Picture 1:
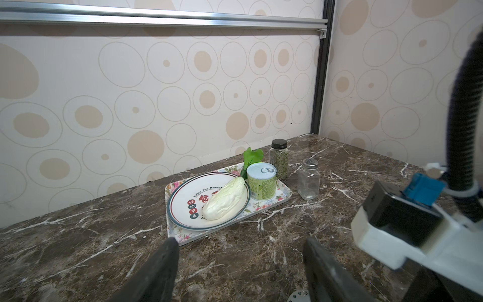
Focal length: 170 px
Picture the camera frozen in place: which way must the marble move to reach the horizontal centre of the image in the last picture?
right
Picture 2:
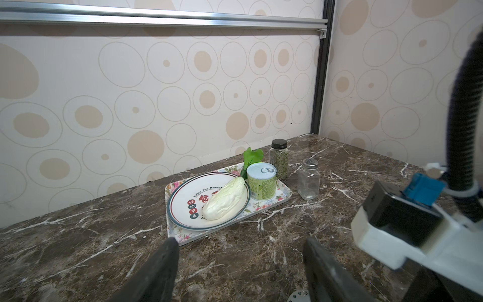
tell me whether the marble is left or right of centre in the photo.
left
